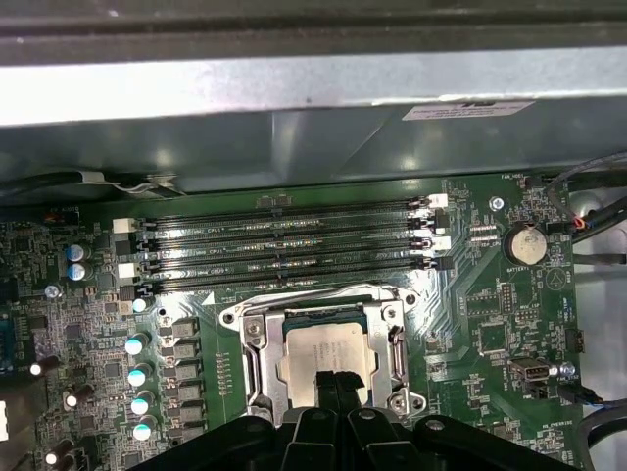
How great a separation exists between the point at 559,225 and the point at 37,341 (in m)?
0.272

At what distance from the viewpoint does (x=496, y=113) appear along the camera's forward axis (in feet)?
0.325

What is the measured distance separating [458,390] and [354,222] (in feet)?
0.350

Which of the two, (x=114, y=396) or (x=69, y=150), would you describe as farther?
(x=114, y=396)

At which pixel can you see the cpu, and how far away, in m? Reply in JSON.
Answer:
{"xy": [329, 359], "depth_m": 0.192}

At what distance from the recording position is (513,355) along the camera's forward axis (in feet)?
0.694

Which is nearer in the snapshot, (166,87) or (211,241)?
(166,87)

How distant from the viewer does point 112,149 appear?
0.120 metres

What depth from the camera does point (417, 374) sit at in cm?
20.5

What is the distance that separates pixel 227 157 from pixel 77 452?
0.158 meters

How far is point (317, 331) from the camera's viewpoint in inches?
7.55

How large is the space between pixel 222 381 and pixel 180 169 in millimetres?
108

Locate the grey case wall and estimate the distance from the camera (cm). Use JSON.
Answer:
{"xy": [293, 97], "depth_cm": 4.8}

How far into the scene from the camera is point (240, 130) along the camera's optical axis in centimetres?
10.6

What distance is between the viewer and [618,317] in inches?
9.16

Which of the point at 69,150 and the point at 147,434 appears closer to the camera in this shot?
the point at 69,150

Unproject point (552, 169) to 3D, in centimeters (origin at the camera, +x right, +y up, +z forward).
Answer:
(12.8, 3.8, 20.5)

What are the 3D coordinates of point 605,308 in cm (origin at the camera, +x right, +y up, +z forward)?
(17.8, -4.1, 23.2)

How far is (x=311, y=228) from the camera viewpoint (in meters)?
0.197
